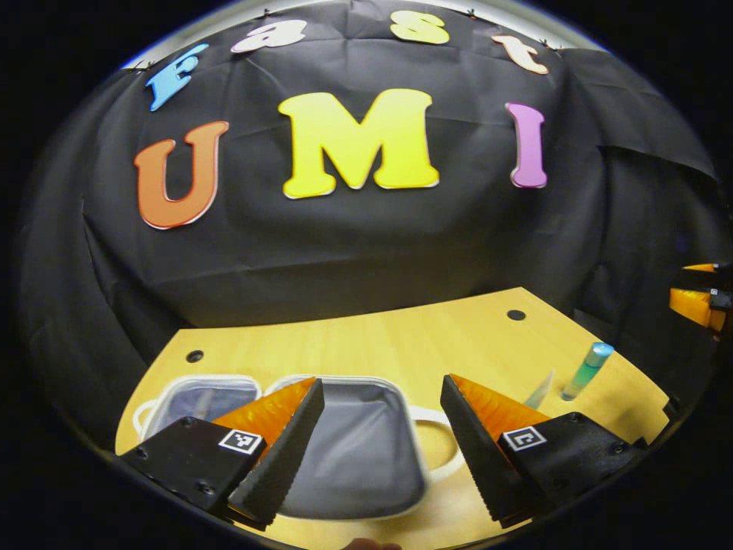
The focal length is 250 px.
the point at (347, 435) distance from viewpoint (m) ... 0.263
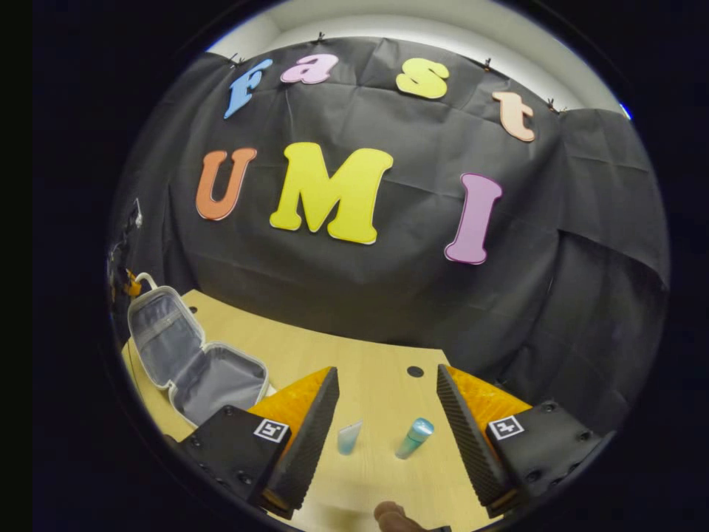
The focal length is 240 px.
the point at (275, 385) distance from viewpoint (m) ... 0.516
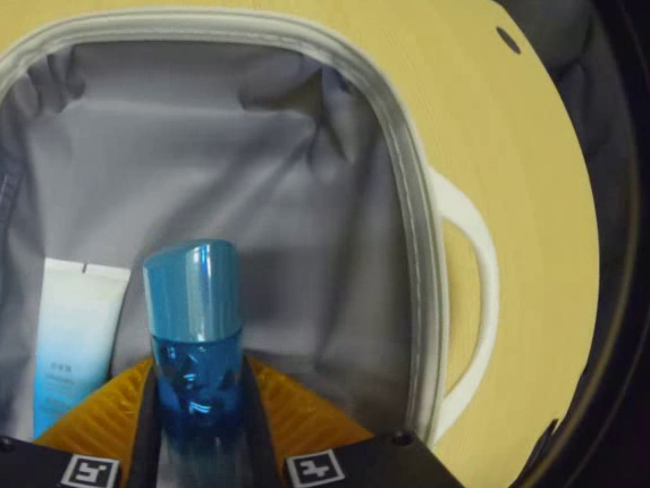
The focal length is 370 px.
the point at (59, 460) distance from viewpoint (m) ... 0.053
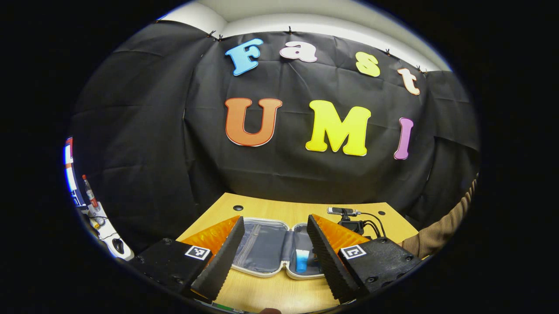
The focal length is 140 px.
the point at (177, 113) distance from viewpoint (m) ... 0.573
